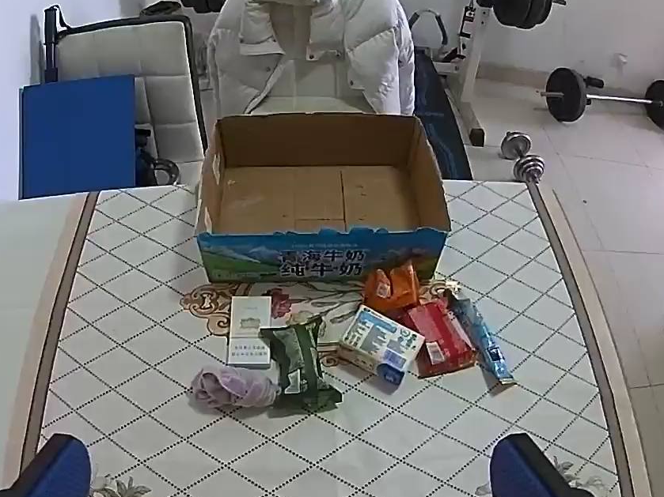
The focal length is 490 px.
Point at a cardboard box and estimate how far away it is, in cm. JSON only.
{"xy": [323, 197], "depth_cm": 77.3}
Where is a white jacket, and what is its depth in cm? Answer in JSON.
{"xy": [358, 25], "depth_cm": 121.4}
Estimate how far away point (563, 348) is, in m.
0.62
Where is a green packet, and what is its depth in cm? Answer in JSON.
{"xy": [305, 389], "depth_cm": 58.5}
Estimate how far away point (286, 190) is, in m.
0.78
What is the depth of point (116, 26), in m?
1.01
